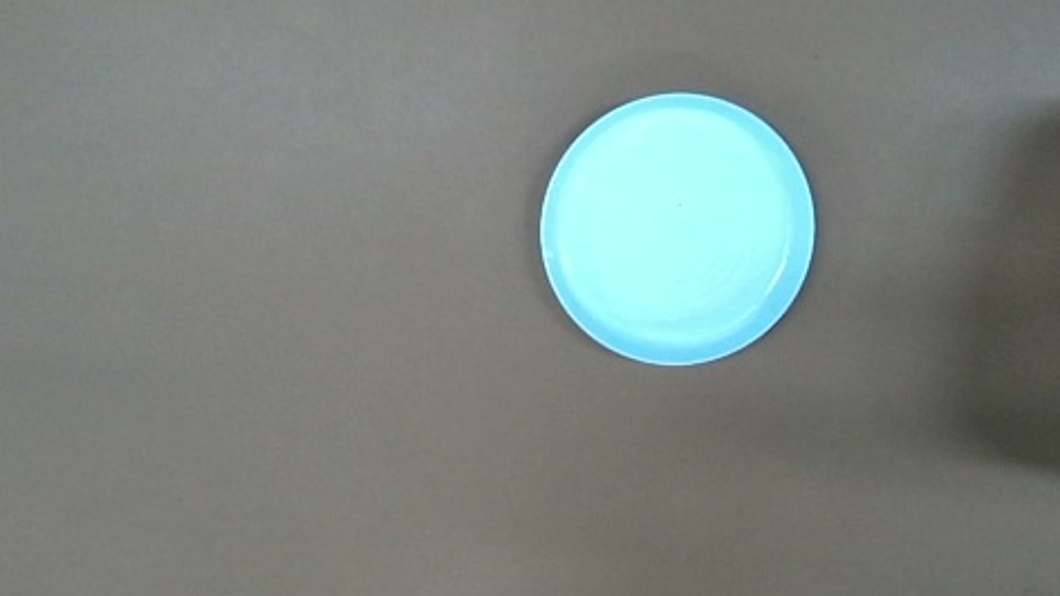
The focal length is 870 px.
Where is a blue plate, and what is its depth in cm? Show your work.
Pixel: (677, 218)
Endpoints: (541, 229), (814, 229)
Size in the image = 814 - 541 = 273 px
Real size ≈ 18.6 cm
Distance = focal length · real size / size in the image = 870 · 18.6 / 273 = 59.3 cm
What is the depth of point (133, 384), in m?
0.66
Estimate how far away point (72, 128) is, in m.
0.63
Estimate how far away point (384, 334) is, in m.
0.64
